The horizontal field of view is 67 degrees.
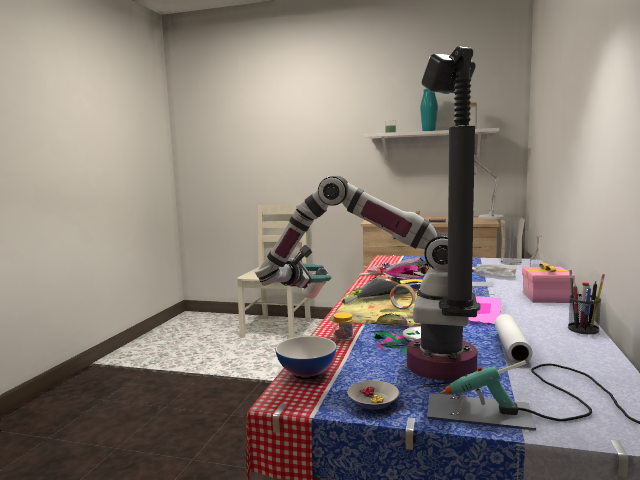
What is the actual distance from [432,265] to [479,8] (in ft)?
9.399

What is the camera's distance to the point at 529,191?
3299 mm

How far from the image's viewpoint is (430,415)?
3.171 ft

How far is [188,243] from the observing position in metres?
4.233

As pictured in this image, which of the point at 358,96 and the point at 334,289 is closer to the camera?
the point at 358,96

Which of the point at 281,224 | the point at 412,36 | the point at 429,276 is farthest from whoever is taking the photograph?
the point at 281,224

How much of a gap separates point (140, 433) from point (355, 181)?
7.477ft

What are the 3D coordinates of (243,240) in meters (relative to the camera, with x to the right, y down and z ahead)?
(-0.643, 0.004, 4.087)

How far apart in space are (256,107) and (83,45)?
50.12 inches

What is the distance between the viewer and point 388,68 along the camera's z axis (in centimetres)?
355.5

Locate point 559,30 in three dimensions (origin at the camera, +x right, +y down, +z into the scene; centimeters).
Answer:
(117.8, -103.1, 239.0)

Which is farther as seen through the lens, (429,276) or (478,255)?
(478,255)

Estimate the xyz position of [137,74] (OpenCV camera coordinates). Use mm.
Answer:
(-1379, -1251, 3672)

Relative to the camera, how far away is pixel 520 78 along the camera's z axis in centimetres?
333.4

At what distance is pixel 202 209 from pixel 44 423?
6.856 ft

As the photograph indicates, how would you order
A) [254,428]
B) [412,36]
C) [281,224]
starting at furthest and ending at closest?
[281,224] > [412,36] > [254,428]

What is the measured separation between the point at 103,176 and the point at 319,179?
1562 millimetres

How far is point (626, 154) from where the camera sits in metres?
1.426

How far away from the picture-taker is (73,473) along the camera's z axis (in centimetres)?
206.2

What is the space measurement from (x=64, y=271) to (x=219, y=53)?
205.1cm

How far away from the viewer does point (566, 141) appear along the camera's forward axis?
220.7 cm

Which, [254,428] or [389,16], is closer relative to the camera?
[254,428]

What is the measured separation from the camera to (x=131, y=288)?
3.635 m
